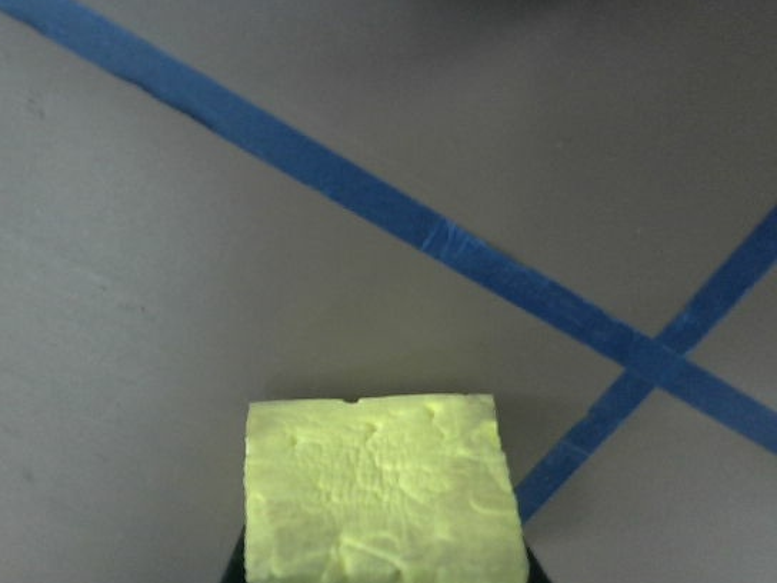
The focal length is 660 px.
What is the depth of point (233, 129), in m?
0.146
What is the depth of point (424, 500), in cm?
13.5
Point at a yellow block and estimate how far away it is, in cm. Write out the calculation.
Position in the image: (384, 555)
Opposite edges: (246, 527), (520, 527)
Span in the image = 520 - 246 = 274 px
Actual span ~ 5.4 cm
Depth = focal length * actual span / span in the image = 660 * 5.4 / 274 = 13.0 cm
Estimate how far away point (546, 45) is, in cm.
13.5
